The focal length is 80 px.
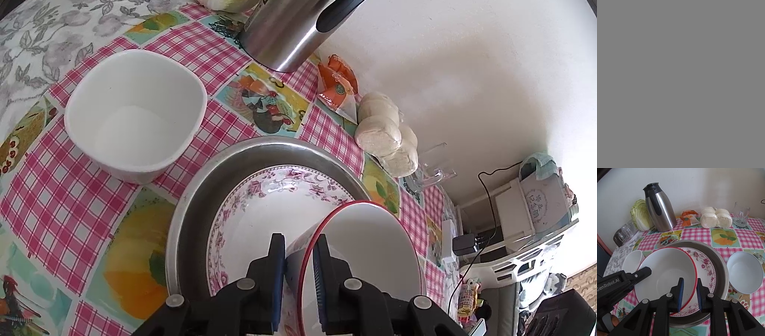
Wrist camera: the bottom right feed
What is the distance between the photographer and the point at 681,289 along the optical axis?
8.9 centimetres

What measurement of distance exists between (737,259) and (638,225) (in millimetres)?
523

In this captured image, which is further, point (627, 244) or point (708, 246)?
point (627, 244)

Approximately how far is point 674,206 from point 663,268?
1.565 ft

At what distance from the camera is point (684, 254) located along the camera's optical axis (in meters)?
0.130

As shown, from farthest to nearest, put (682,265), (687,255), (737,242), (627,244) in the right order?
(627,244) > (737,242) > (682,265) > (687,255)

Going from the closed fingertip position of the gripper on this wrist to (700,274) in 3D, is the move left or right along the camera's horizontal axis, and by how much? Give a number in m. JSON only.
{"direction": "right", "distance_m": 0.035}

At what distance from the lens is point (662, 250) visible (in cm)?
15.0

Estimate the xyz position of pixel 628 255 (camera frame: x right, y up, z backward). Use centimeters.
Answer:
(-22.3, -0.8, -28.5)

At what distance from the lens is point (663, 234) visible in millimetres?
401

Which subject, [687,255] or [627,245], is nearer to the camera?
[687,255]

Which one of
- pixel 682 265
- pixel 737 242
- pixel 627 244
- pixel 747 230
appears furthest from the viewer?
pixel 627 244

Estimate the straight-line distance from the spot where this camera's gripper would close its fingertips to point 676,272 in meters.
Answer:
0.047

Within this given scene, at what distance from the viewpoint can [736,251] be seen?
0.234 meters

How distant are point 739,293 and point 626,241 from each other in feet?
2.347

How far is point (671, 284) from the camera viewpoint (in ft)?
0.512

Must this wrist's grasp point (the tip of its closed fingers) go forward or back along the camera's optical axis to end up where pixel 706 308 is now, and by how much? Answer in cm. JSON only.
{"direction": "back", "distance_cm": 6.8}

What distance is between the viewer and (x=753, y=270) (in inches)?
5.63

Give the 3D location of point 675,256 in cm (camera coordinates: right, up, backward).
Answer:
(-1.0, -0.9, -15.0)

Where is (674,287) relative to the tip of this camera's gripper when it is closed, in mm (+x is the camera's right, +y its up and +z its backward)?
(-22, 2, 31)

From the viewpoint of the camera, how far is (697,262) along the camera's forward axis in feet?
0.681

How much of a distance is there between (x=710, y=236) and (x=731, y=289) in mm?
221

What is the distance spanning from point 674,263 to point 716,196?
49.2 cm

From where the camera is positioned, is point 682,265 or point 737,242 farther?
point 737,242

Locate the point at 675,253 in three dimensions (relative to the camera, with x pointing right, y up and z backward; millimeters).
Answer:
(-11, -4, -146)

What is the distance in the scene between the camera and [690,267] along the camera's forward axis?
0.128 metres

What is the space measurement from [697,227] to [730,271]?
26.1 cm
